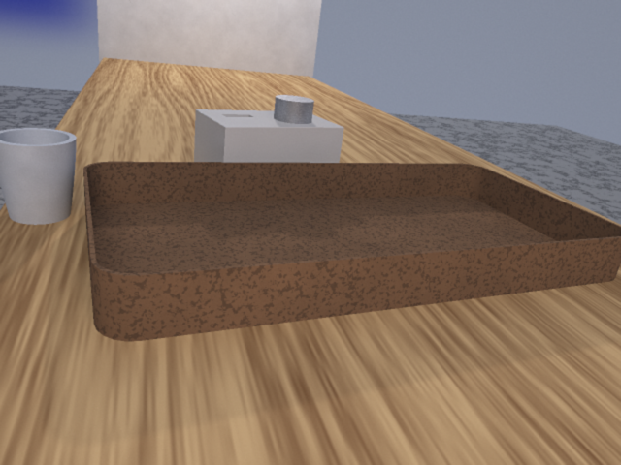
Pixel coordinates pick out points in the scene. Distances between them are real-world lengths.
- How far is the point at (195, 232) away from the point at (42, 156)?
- 4.7 inches
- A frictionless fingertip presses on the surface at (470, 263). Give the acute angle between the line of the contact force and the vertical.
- 90 deg
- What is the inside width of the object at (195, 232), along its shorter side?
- 7.9 inches
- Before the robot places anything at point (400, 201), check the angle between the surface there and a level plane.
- 0 deg
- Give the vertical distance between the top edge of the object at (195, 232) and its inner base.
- 1.4 inches
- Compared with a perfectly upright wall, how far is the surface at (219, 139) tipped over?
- 0 deg
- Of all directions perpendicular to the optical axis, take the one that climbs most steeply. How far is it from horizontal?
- 68 deg
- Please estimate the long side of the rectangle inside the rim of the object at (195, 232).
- 15.6 inches
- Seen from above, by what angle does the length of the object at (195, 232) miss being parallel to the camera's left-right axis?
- 23 deg
